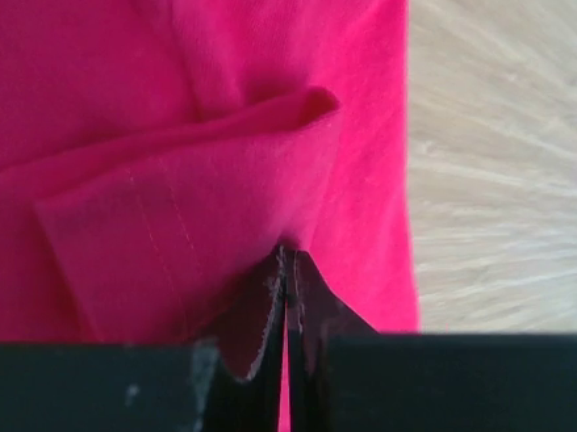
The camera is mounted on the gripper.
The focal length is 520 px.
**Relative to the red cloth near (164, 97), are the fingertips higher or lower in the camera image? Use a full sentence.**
The fingertips are lower in the camera image.

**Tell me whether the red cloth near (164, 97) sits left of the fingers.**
Yes

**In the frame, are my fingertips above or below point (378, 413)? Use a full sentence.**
In the frame, the fingertips are above point (378, 413).

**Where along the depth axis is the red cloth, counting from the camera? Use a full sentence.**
The range from the camera to the red cloth is 0.104 m.

